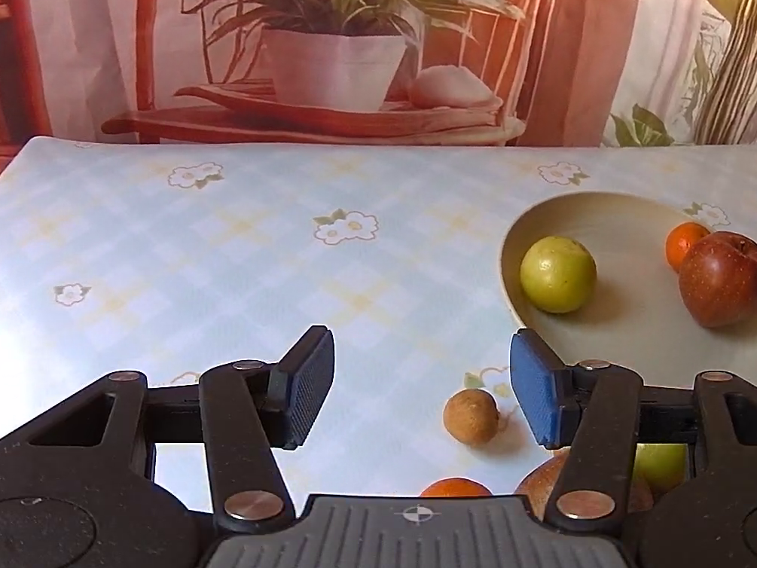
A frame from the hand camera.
1. Would it be wrong to call the big brownish fruit at (724, 279) the smaller one compared with the brown longan-like fruit at (469, 415)?
yes
2. At the same distance, could all of the big brownish fruit at (724, 279) be captured in a frame sized to just contain the brown longan-like fruit at (469, 415)?
no
3. Which direction, left or right, must x grow across the image so that the brown longan-like fruit at (469, 415) gets a larger x than the big brownish fruit at (724, 279)?
left
4. If paint floods the photo upward from the bottom, does the big brownish fruit at (724, 279) stay clear of it longer than the small orange at (453, 483)?
yes
5. After rotating the image 360 degrees, is the small orange at (453, 483) on the right or left of the big brownish fruit at (724, 279)?
left
